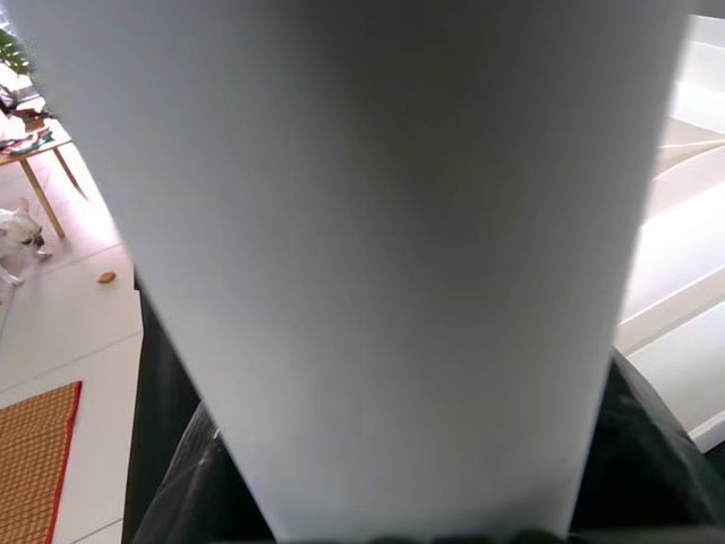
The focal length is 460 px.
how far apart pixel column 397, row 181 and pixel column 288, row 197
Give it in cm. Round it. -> 1 centimetre
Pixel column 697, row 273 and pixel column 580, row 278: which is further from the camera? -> pixel column 697, row 273
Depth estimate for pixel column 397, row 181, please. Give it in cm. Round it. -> 4 centimetres
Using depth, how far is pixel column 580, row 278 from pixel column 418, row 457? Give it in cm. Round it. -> 3 centimetres
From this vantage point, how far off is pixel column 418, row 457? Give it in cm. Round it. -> 6 centimetres
